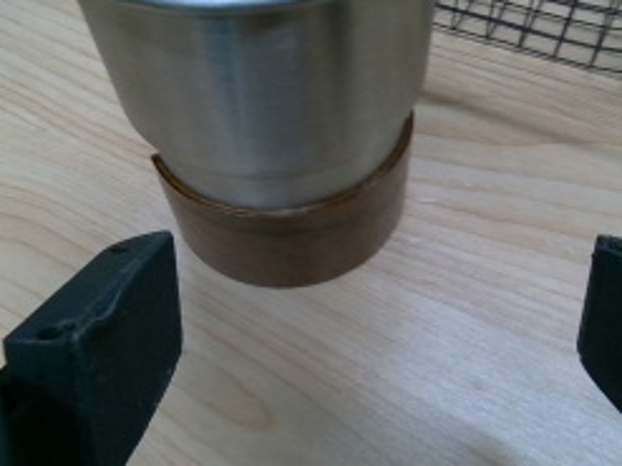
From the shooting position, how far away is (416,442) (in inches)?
4.81

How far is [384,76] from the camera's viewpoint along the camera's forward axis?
10.1 centimetres

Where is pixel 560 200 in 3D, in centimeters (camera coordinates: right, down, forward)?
(7.5, -1.0, 16.1)

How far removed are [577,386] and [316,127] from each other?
8.8 centimetres

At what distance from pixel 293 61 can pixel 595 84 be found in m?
0.147

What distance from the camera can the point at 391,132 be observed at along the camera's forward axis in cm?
12.2

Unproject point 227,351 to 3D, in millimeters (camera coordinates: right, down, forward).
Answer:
(-21, 30, 139)

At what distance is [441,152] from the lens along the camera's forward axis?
17.5cm

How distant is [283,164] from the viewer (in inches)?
4.43

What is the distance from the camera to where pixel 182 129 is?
0.348 ft

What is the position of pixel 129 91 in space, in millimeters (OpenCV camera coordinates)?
(-35, -27, 107)

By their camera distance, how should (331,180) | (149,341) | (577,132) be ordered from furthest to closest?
1. (577,132)
2. (331,180)
3. (149,341)

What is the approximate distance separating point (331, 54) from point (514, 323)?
0.086 meters

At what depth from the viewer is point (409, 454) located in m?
0.121

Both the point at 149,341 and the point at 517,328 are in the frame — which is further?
the point at 517,328

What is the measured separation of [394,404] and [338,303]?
0.030 meters

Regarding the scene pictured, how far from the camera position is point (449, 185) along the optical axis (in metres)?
0.166

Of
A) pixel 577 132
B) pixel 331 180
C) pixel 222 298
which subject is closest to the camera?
pixel 331 180

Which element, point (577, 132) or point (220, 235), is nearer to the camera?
point (220, 235)

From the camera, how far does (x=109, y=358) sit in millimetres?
71

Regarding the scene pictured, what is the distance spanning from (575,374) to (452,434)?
35mm

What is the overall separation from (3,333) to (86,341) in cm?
9.8
